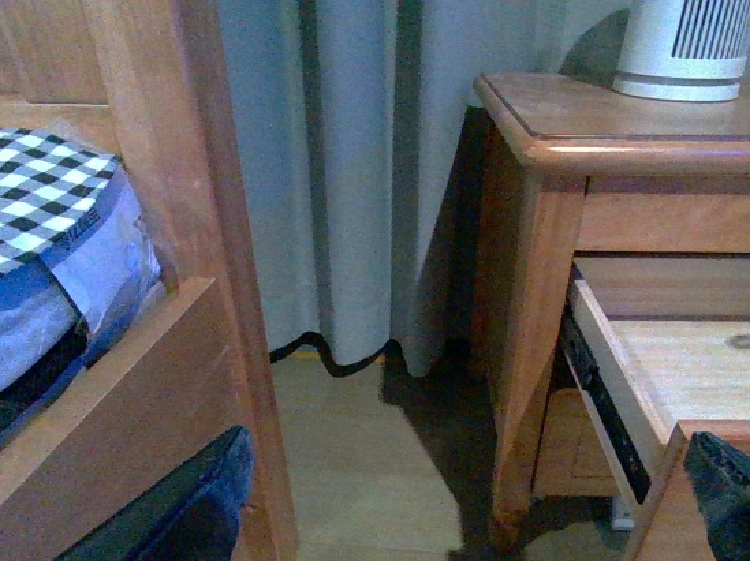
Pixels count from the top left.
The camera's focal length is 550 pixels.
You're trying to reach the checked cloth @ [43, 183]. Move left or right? Left
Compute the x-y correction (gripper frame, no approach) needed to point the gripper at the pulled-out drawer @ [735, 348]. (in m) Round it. 0.24 meters right, 0.15 meters down
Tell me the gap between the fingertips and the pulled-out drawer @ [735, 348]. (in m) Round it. 0.40 meters
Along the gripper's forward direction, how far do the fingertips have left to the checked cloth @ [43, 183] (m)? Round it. 0.25 meters
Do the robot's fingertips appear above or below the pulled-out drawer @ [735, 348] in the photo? Below
